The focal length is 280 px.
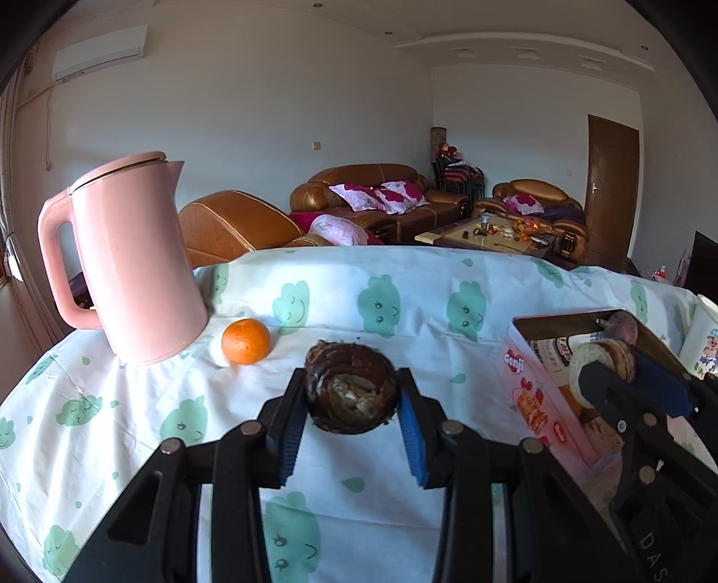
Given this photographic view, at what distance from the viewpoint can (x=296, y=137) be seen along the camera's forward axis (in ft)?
7.459

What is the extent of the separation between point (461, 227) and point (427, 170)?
2695 mm

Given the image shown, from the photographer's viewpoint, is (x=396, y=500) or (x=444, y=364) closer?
(x=396, y=500)

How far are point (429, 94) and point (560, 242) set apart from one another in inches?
124.69

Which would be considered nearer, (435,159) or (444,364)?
(444,364)

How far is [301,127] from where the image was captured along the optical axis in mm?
2264

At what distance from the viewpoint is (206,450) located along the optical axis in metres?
0.069

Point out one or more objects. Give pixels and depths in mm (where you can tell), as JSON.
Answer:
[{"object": "dark brown water chestnut", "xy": [352, 395]}, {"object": "orange", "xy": [246, 341], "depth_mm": 231}, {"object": "tablecloth", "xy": [382, 287], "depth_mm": 279}, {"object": "pink kettle", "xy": [135, 260], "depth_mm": 202}]

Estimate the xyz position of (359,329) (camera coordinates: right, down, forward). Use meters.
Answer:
(0.008, 0.023, 0.282)

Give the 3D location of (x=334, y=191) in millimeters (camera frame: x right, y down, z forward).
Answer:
(-153, -1050, 2339)

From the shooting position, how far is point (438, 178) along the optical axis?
3.674m

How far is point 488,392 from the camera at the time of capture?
0.197 m

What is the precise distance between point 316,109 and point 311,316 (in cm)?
287.5

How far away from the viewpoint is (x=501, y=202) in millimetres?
2983

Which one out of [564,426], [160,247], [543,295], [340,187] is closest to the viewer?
[564,426]

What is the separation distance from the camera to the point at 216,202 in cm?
109.2

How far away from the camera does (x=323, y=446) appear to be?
16.6 cm

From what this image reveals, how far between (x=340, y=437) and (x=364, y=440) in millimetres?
16
